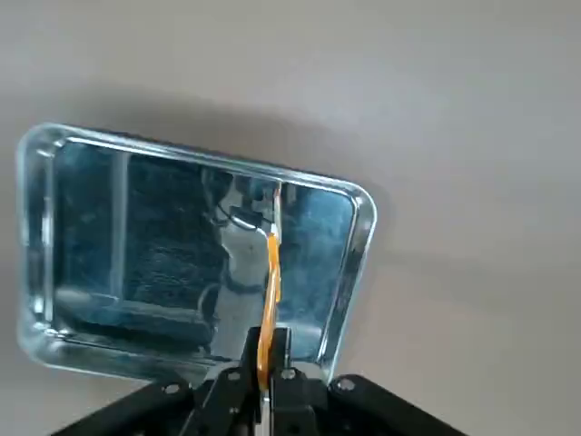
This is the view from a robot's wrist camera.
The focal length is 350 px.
Verify: the spot at pixel [352, 39] has smaller depth from the camera than the spot at pixel [510, 321]. True or false? True.
